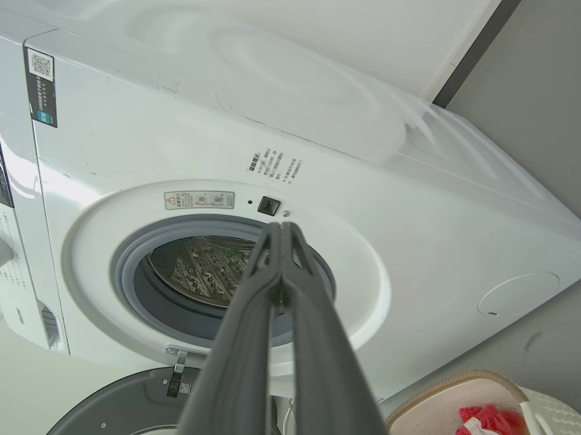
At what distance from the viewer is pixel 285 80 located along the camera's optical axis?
0.402 meters

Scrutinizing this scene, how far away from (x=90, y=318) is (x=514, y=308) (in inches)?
26.93

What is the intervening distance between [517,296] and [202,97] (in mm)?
505

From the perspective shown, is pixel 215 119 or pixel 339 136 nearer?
pixel 215 119

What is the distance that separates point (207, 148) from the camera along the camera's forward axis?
277mm

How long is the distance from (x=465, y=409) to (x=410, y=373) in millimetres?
143

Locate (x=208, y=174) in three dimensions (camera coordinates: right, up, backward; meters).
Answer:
(-0.083, 0.043, -0.295)

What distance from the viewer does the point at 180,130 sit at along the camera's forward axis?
26.5 centimetres

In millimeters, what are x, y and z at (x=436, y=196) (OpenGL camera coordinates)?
(154, 22, -320)

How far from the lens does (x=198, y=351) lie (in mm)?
581

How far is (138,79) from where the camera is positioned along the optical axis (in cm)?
24.1

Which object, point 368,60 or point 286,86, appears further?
point 368,60

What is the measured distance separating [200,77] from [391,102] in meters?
0.428

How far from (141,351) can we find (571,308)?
0.728m

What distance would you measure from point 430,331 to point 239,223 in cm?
37.3

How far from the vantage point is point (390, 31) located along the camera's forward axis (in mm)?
731

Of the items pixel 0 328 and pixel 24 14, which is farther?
pixel 0 328

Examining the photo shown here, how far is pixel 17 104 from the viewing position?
0.247 m

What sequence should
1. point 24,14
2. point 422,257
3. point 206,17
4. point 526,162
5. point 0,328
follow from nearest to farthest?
point 24,14 < point 422,257 < point 206,17 < point 526,162 < point 0,328

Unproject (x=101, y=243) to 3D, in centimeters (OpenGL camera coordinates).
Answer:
(-25.3, -3.4, -38.3)

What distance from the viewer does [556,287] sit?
0.433m

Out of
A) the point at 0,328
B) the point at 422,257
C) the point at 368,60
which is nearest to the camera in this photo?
the point at 422,257

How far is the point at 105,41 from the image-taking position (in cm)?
26.6
